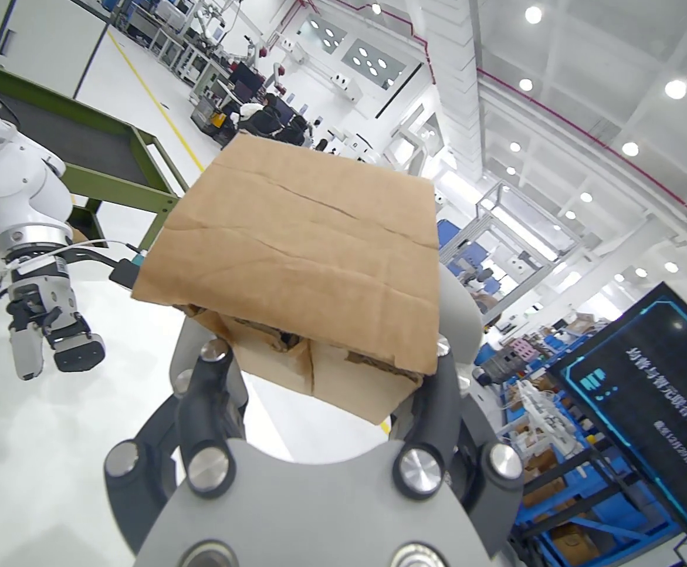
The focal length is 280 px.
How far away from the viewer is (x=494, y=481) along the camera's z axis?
0.225 feet

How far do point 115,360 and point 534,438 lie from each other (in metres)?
3.013

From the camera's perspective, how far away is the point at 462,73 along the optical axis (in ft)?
13.183

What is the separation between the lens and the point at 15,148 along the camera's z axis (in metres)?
0.271

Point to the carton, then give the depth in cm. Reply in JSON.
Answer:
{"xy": [307, 270], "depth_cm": 7.7}

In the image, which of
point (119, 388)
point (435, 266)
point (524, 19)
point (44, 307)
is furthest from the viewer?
point (524, 19)

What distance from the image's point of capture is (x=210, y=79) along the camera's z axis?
15.273ft

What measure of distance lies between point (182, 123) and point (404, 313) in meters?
4.714

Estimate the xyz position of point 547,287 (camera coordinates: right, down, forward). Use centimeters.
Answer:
(389.3, 7.5, 550.5)

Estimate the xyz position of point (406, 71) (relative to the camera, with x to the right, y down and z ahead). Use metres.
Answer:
(1.208, -4.138, 5.324)

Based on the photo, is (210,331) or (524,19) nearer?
(210,331)

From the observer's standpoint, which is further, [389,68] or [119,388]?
[389,68]

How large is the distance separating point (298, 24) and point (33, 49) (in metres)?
6.603

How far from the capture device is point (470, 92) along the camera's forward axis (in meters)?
4.349

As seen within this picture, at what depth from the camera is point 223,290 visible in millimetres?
71

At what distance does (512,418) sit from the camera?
3.526 m

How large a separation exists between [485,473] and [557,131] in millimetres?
5696

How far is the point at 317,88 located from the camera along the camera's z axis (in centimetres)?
580.7
